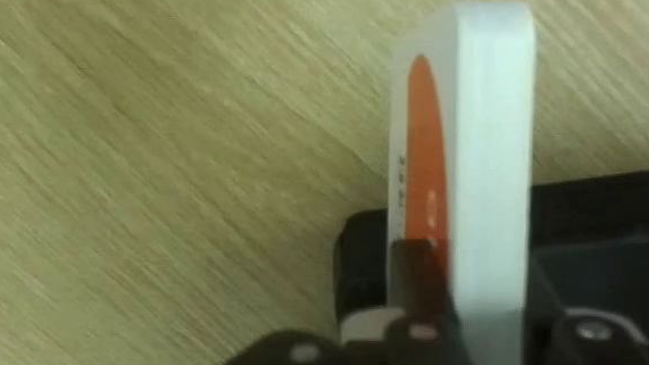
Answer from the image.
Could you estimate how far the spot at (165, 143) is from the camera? 30.4 cm
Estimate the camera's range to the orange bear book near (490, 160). 13.6 cm
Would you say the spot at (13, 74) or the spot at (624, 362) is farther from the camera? The spot at (13, 74)
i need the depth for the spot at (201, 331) 31.9 cm
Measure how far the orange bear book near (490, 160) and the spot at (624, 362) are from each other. 3.7 cm
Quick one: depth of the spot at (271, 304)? 31.6 cm
